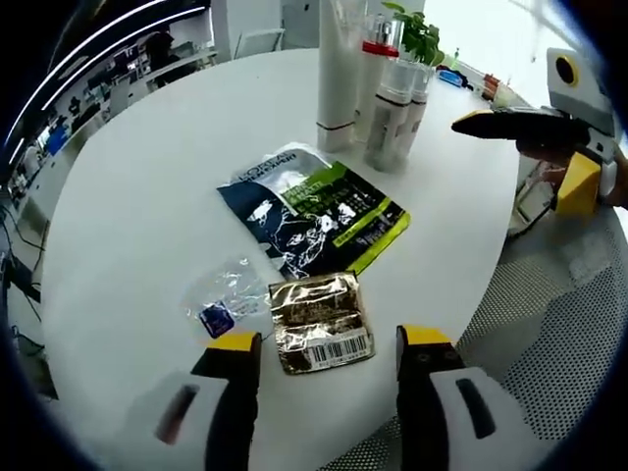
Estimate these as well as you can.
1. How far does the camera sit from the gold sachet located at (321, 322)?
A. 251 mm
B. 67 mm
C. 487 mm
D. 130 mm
D
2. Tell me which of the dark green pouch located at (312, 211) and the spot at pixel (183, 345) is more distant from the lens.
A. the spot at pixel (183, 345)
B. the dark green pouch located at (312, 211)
B
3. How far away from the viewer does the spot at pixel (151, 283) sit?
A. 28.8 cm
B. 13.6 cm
B
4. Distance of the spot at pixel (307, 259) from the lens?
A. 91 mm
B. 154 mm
B
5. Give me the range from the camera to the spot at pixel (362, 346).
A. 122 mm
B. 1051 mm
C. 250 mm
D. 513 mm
A
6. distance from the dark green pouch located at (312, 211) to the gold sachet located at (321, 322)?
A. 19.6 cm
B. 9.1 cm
B
